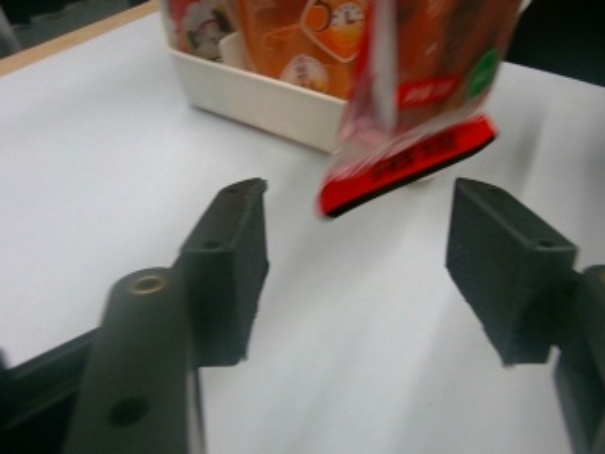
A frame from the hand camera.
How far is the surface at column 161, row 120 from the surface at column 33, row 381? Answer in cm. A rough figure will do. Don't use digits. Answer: Twenty-nine centimetres.
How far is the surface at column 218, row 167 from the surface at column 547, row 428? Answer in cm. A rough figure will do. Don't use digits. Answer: Twenty-four centimetres.
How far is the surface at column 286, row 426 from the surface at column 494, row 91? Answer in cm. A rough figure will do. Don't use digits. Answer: Thirty-four centimetres.
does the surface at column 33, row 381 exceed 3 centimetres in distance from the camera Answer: Yes.
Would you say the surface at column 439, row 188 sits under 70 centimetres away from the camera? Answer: Yes.
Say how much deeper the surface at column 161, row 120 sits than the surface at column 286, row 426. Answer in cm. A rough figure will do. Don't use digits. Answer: Sixteen centimetres.
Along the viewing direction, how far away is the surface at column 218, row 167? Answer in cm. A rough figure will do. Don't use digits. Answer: Twenty-nine centimetres.
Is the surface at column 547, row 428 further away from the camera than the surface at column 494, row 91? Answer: No.
